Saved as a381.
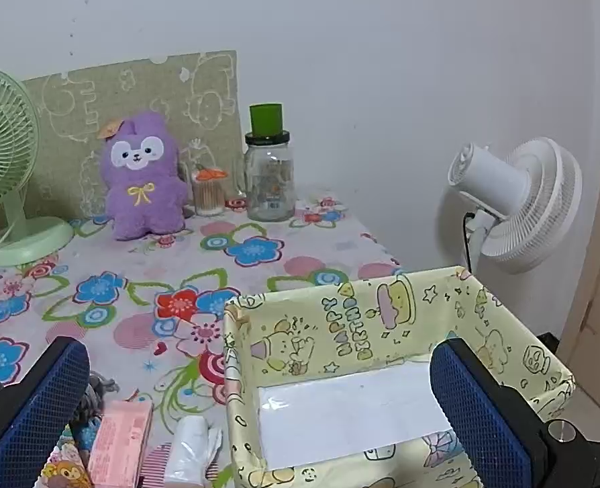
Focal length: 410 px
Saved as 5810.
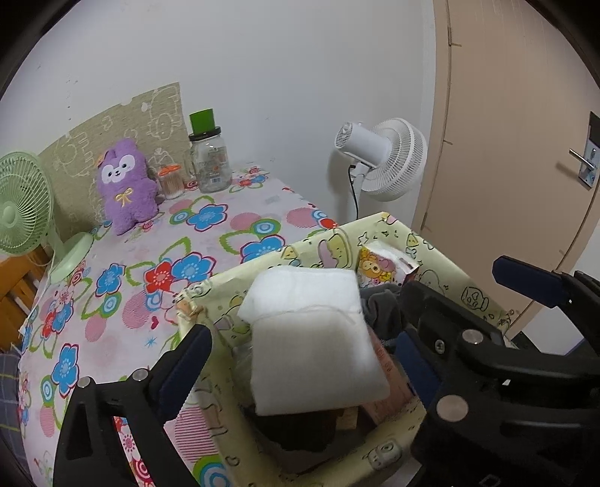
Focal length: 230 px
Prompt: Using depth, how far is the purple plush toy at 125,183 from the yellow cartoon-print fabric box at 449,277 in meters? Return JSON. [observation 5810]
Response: {"answer_m": 0.566}

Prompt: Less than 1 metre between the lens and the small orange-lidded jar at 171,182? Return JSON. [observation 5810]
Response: {"answer": true}

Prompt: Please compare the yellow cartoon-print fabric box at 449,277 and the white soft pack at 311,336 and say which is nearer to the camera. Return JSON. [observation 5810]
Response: {"answer": "white soft pack"}

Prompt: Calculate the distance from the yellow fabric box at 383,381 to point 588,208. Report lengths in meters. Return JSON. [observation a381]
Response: {"answer_m": 1.113}

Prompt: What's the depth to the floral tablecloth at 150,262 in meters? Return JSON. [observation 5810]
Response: {"answer_m": 0.321}

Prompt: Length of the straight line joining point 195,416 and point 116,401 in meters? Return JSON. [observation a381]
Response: {"answer_m": 0.079}

